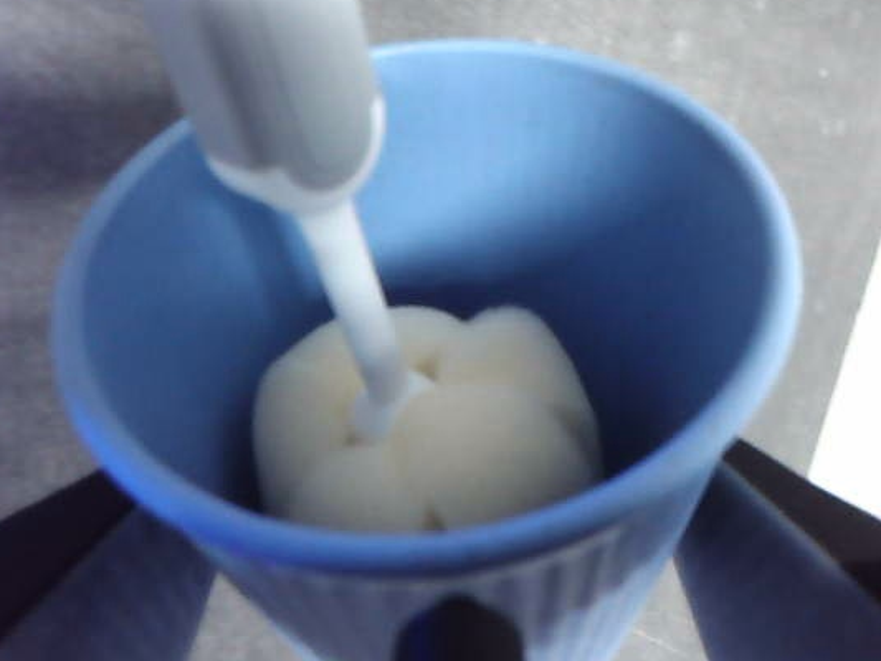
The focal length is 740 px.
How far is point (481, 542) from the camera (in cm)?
5.8
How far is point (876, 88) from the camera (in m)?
0.510
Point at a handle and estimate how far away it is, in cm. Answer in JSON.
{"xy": [245, 19], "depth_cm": 6.7}
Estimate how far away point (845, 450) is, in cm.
67.6
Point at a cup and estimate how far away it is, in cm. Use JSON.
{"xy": [633, 235], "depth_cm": 10.7}
